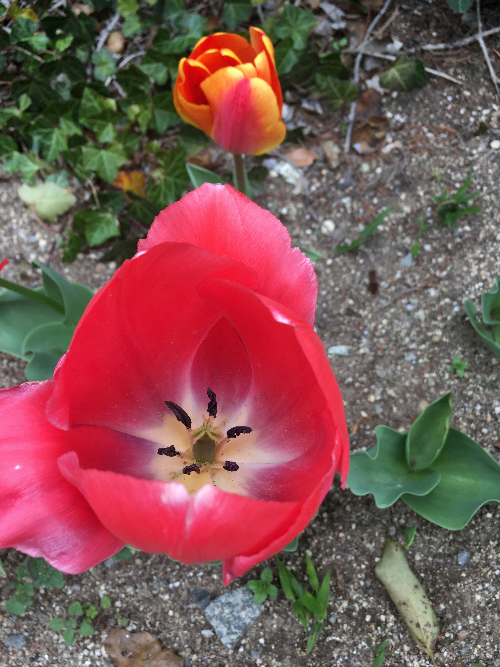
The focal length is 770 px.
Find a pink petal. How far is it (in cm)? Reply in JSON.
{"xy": [241, 243], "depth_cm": 23.7}
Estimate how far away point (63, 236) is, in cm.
40.8
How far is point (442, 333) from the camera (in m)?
0.37
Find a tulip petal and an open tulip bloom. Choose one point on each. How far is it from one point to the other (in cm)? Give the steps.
Tulip petal: at (183, 515), depth ≈ 20.0 cm
Open tulip bloom: at (232, 91), depth ≈ 28.7 cm
Offset in the image plane ≈ 13.8 cm
Depth offset = 28.7 - 20.0 = 8.7 cm
Total distance = √(offset in the image plane² + depth offset²) = √(13.8² + 8.7²) = 16.3 cm
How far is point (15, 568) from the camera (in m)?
0.34
